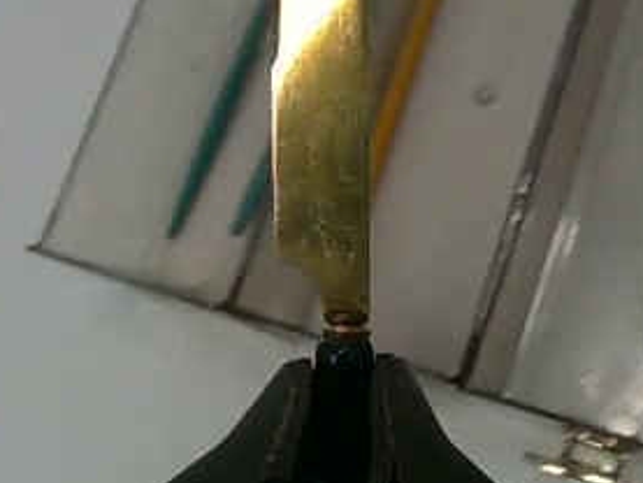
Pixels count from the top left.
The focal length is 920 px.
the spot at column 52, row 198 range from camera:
16.1 inches
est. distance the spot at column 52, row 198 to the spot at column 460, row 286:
7.4 inches
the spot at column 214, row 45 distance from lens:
15.6 inches
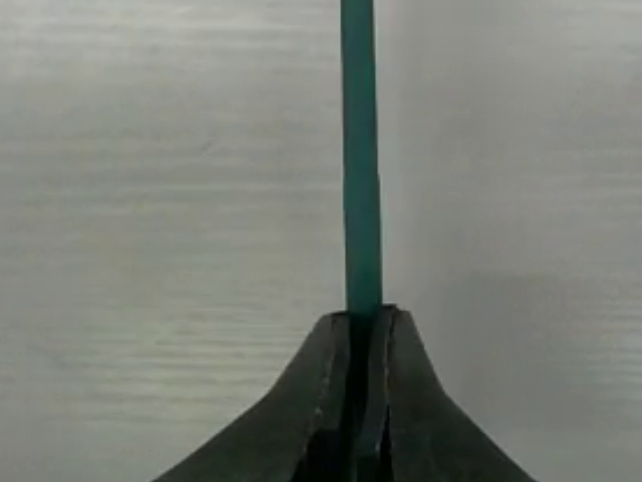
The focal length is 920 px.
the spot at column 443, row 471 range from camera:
3.3 inches
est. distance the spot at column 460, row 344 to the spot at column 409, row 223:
1.0 inches
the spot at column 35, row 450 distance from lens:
7.9 inches
